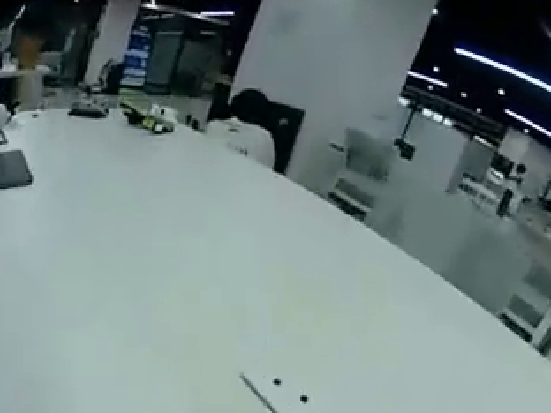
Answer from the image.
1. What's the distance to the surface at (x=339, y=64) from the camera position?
Depth: 270.3 cm.
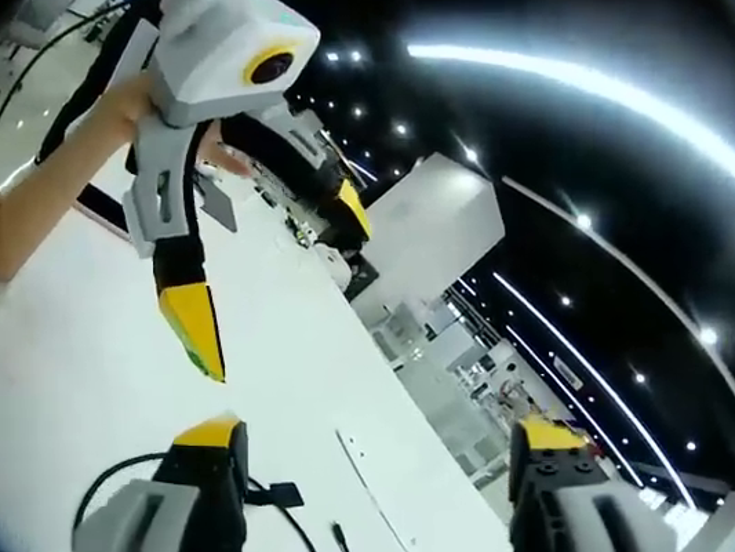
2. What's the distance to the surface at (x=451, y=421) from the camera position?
Depth: 98.4 cm.
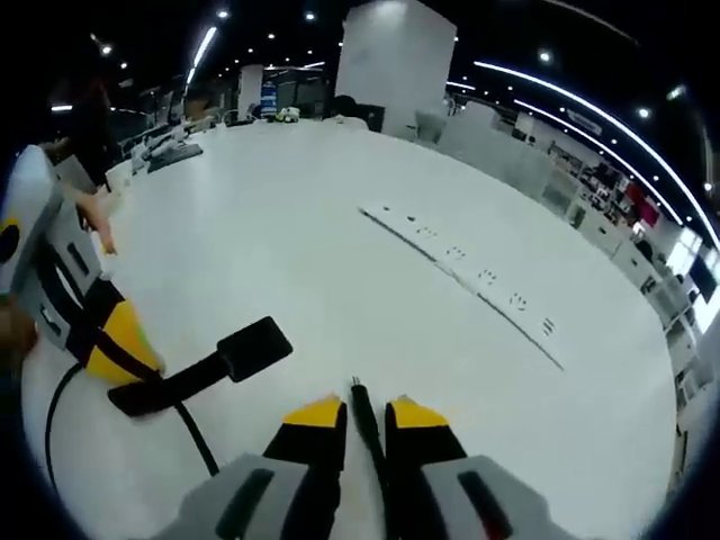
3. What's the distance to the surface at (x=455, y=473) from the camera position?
Depth: 4.7 cm.
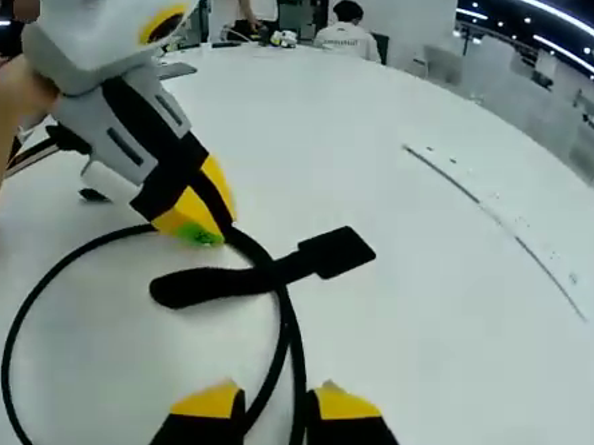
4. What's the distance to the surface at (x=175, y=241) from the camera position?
Depth: 18.2 cm.
